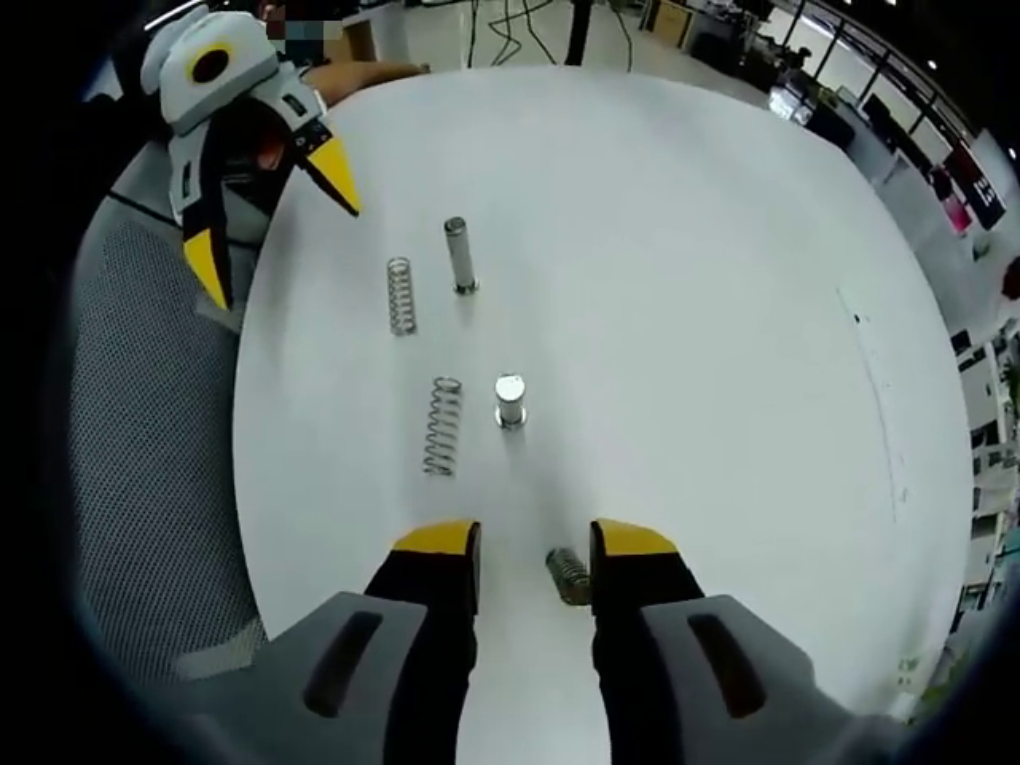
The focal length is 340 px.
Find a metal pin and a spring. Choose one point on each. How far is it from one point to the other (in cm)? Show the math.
Metal pin: at (455, 227), depth ~ 15.6 cm
Spring: at (443, 407), depth ~ 18.5 cm
Difference across the image ~ 9.2 cm
Depth difference = 18.5 - 15.6 = 2.9 cm
Straight-line distance = sqrt(difference across the image**2 + depth difference**2) = sqrt(9.2**2 + 2.9**2) = 9.6 cm
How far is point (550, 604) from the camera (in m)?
0.151
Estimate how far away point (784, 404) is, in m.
0.195
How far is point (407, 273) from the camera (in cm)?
20.8
